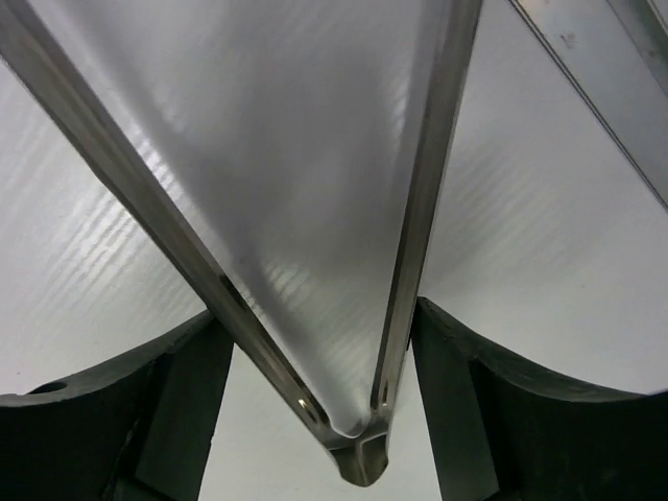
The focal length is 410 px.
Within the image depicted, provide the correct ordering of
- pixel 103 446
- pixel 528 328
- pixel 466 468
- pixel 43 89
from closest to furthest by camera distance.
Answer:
1. pixel 103 446
2. pixel 466 468
3. pixel 43 89
4. pixel 528 328

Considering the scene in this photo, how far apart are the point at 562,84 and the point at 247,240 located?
108 millimetres

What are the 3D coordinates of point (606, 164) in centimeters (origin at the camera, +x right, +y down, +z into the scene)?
(9.1, -3.0, 13.7)

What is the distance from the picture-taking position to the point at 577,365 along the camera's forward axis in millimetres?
183

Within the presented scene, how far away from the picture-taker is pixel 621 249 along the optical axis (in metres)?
0.15

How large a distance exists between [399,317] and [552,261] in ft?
0.20

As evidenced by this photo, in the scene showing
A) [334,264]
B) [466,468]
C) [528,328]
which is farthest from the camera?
[528,328]

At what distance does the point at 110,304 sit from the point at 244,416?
2.89 inches

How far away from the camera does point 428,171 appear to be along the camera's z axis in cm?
13.0

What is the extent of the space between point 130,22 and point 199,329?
0.267 feet

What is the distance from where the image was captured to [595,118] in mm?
129

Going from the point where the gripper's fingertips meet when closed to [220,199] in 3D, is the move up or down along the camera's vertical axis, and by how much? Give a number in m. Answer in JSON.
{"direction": "up", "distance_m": 0.036}

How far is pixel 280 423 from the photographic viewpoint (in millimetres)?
179

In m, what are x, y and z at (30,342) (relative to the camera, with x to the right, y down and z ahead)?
(-0.114, 0.033, 0.152)

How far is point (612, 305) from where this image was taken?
0.17 metres

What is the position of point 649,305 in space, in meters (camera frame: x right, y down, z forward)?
(0.131, 0.022, 0.170)

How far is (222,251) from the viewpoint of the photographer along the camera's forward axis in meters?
0.14

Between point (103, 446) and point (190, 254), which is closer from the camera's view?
point (103, 446)

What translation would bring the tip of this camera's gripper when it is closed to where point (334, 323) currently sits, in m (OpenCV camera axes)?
(0.005, 0.007, 0.008)

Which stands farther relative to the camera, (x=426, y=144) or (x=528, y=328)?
(x=528, y=328)

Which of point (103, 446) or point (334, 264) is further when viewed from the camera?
point (334, 264)

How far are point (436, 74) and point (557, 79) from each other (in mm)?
37

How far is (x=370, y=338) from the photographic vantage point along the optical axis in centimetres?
16.2

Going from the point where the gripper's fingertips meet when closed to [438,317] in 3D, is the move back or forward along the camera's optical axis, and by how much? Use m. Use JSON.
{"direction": "back", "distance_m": 0.030}

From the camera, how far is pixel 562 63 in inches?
4.66

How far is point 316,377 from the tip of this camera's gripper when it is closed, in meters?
0.04

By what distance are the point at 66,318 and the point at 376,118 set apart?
12.9 centimetres
